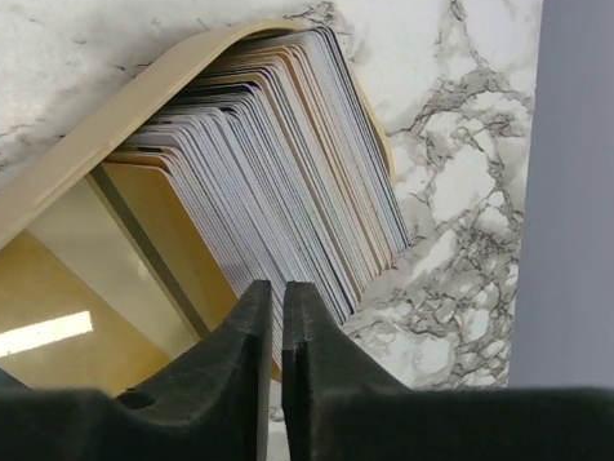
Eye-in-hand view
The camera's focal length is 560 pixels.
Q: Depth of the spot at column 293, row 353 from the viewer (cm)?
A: Approx. 9.4 cm
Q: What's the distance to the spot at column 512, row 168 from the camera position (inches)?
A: Approx. 13.8 in
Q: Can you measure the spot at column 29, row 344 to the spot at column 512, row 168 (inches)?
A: Approx. 11.3 in
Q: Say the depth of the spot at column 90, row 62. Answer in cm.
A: Approx. 17.9 cm
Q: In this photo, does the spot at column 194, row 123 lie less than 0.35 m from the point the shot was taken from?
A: Yes
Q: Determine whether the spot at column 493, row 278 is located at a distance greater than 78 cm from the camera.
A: No
